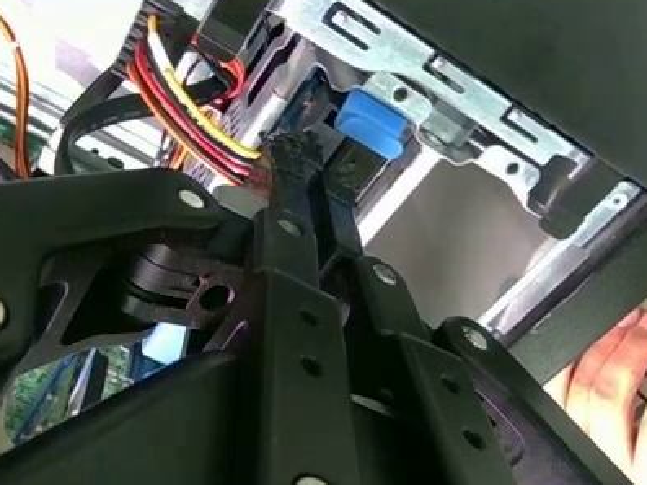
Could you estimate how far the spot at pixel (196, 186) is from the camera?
About 0.115 metres.
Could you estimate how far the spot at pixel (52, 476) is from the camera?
About 0.059 metres.
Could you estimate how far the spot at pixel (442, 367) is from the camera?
About 0.099 metres.
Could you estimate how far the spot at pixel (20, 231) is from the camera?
About 0.080 metres.
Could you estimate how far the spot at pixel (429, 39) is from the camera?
About 0.133 metres.
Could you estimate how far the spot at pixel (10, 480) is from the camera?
About 0.056 metres.
